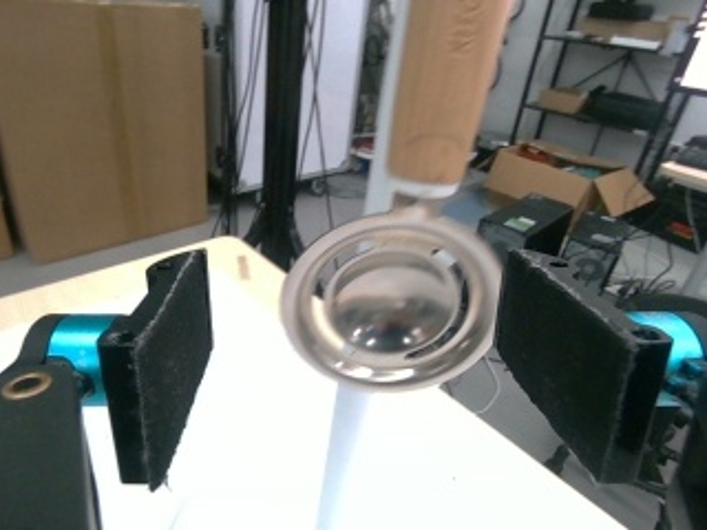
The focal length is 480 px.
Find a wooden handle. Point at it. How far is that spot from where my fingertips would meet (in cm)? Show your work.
Where the fingertips would meet: at (342, 301), depth ≈ 11.2 cm
Wooden handle: at (456, 27), depth ≈ 12.1 cm
Forward = object depth - fingertip depth = 12.1 - 11.2 = 0.9 cm
Right of the fingertips ≈ 3.0 cm
Down from the fingertips ≈ -6.9 cm
Straight-line distance = sqrt(forward^2 + right^2 + down^2) = sqrt(0.9^2 + 3.0^2 + (-6.9)^2) = 7.6 cm
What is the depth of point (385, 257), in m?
0.147
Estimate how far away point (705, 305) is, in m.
0.967
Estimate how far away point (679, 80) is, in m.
1.334
